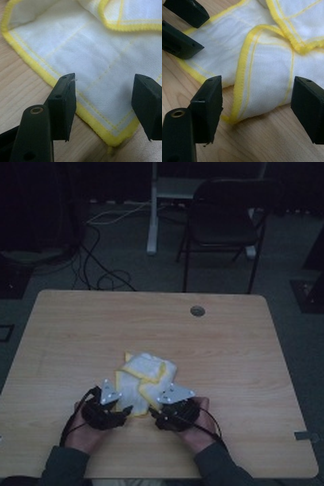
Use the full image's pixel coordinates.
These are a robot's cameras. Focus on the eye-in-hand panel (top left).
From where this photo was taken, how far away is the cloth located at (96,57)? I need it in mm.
122 mm.

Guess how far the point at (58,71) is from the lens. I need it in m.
0.121 m.

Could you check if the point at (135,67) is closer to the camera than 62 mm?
No.

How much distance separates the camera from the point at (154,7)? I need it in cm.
11.4 cm.

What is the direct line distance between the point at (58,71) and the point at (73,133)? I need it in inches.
2.0 in.

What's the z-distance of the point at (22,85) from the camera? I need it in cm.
12.1 cm.

